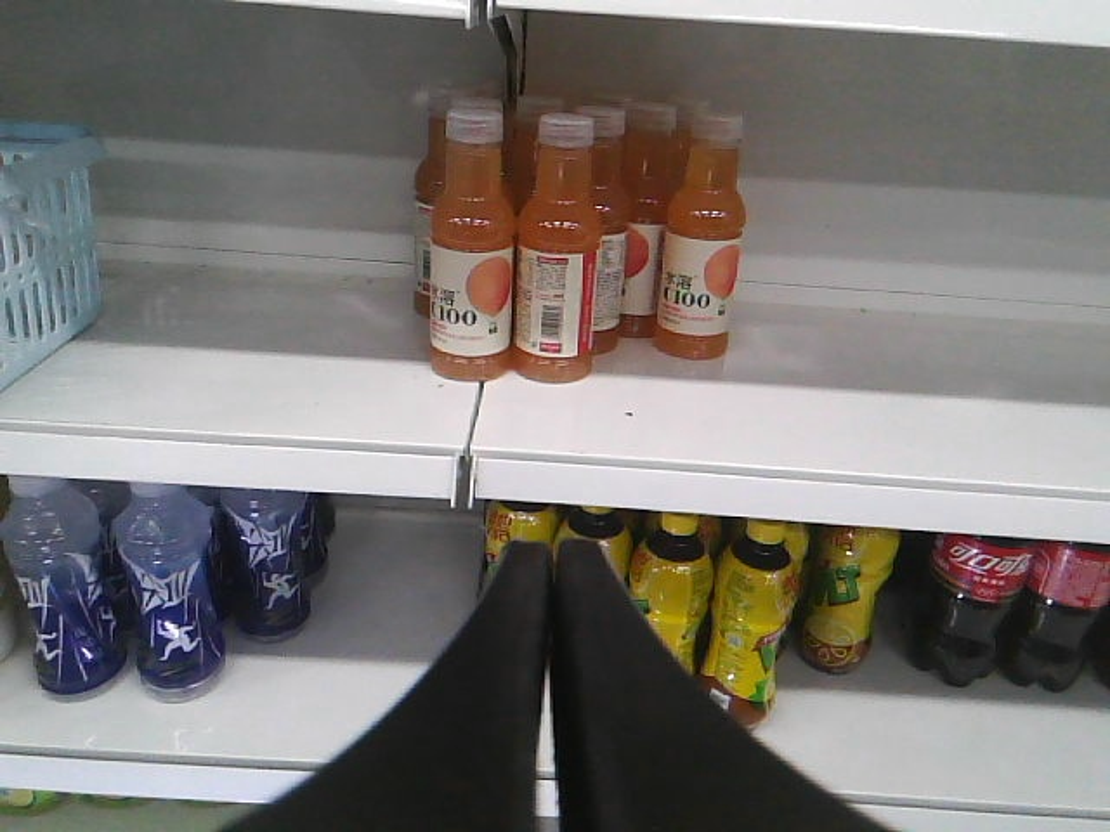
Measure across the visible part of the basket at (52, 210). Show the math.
Actual size ≈ 18.0 cm
Edge pixels: (52, 125), (52, 352)
Apparent size = 352 - 125 = 227 px
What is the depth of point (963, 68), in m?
0.770
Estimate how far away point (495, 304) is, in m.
0.636
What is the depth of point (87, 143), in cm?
64.1
